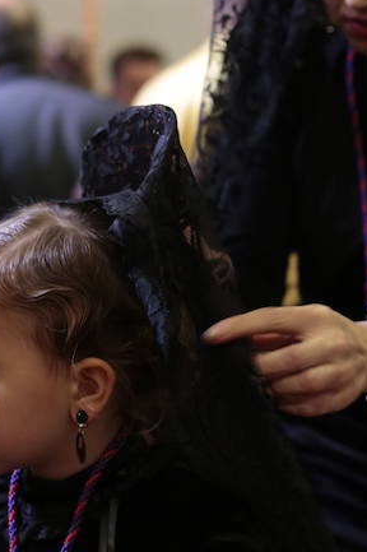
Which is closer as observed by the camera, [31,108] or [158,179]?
[158,179]

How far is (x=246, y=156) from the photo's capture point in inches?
88.9

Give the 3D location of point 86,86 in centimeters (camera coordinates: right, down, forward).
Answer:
(-34, -67, 558)

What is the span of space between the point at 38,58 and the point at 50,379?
3.40 m

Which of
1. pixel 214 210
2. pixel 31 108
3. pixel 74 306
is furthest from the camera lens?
pixel 31 108

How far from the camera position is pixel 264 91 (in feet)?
7.49

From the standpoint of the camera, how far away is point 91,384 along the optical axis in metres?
1.65

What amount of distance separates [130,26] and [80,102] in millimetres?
3551

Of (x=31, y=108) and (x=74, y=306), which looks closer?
(x=74, y=306)

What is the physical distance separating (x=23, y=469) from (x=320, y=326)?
360 mm

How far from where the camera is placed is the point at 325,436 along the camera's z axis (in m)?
2.27

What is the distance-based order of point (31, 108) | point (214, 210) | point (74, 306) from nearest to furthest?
point (74, 306) < point (214, 210) < point (31, 108)

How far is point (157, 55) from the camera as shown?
696 centimetres

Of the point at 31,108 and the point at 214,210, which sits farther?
the point at 31,108

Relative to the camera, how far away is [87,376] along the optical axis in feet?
5.39

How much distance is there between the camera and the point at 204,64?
296 cm

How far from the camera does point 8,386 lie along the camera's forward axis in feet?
5.23

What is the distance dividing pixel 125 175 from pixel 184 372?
26 centimetres

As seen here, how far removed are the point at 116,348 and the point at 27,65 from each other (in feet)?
10.7

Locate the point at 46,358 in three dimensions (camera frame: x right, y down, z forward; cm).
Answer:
(-14, 8, 161)

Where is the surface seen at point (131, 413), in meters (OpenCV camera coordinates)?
(-0.05, 0.15, 1.68)

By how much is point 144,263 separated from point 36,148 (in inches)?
113

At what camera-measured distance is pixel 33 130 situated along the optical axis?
4.47 meters
